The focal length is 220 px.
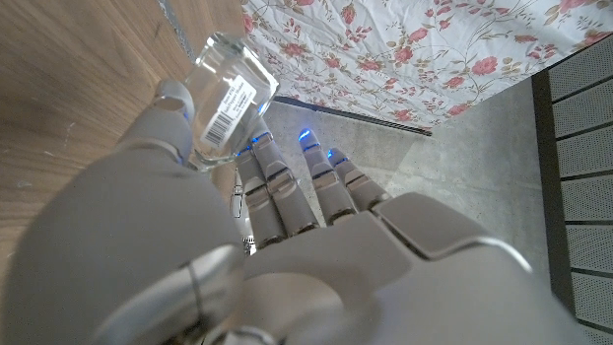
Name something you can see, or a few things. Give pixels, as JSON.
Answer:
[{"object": "shaker", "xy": [226, 98]}]

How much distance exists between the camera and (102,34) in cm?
18.2

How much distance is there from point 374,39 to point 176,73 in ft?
1.647

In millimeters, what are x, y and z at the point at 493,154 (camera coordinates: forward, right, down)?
(1181, 980, -87)

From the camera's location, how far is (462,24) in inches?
20.62

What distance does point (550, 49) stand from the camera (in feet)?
1.811

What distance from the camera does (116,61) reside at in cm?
20.0

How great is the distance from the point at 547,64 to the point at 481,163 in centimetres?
66.9

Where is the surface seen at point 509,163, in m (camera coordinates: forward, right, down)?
(1.186, 1.065, -0.044)

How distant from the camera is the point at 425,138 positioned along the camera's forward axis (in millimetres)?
1133

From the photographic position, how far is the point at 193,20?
325 millimetres

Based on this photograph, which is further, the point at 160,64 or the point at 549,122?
the point at 549,122

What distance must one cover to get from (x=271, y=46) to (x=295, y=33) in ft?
0.313

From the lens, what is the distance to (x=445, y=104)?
832mm

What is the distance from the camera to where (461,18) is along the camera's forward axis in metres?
0.512

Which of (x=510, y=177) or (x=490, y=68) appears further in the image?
(x=510, y=177)

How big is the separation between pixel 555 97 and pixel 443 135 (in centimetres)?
62.5

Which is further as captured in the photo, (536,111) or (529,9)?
(536,111)
